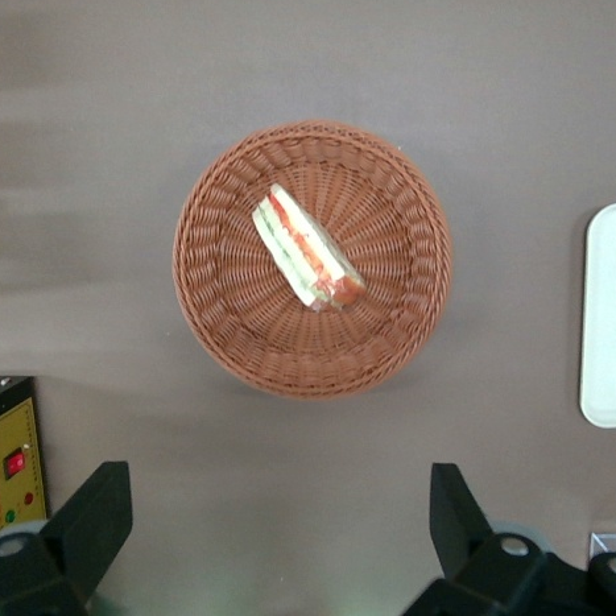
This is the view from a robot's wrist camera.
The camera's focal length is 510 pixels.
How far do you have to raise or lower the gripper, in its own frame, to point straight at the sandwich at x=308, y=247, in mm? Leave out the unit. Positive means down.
-54
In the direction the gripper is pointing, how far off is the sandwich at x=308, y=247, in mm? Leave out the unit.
336
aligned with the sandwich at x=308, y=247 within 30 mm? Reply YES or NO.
NO
